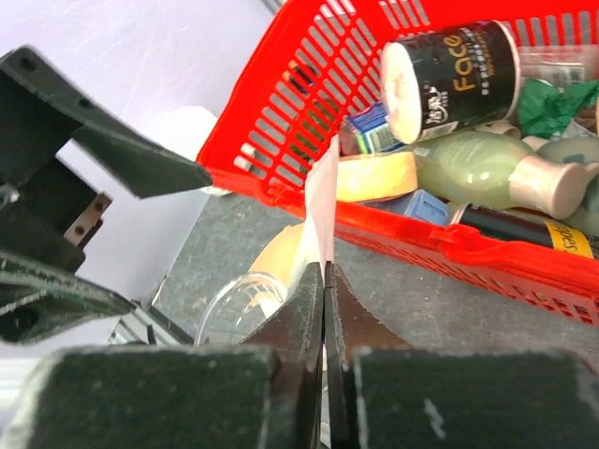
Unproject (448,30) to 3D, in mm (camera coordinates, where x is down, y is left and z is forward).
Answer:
(-183, -141, 368)

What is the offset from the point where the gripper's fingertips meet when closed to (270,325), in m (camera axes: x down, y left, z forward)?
(0.004, 0.016, -0.059)

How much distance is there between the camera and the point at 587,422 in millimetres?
29

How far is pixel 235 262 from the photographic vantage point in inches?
27.66

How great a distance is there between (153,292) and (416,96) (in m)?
0.72

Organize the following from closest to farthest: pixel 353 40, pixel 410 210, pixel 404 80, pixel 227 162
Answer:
pixel 404 80
pixel 410 210
pixel 227 162
pixel 353 40

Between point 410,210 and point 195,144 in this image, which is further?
point 195,144

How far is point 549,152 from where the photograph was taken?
36.8cm

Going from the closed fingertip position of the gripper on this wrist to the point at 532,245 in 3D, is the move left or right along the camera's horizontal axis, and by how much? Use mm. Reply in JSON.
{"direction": "right", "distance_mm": 96}

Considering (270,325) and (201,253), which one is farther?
(201,253)

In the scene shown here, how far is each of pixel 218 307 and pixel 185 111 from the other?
0.51 m

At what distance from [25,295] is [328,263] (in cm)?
14.8

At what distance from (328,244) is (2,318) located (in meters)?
0.17

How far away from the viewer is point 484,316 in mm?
404

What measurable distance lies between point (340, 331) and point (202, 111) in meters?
0.73

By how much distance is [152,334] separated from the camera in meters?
0.76

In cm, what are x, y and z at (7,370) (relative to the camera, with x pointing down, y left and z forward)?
(16.5, 32.8, 47.6)

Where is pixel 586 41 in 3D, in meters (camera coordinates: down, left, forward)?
(-0.183, -0.287, 0.379)

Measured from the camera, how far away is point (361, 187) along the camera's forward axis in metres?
0.37

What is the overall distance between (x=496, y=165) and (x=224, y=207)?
55.0 cm

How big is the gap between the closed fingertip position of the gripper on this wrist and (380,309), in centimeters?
35.9

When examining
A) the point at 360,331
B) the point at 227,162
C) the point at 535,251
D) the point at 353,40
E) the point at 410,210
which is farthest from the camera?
the point at 353,40

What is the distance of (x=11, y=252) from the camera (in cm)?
22.1

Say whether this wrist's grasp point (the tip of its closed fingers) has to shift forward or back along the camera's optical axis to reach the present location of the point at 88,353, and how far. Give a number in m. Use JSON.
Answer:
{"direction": "back", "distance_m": 0.113}

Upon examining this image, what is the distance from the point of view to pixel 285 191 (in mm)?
307

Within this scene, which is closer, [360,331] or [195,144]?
[360,331]

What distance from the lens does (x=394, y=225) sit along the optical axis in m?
0.24
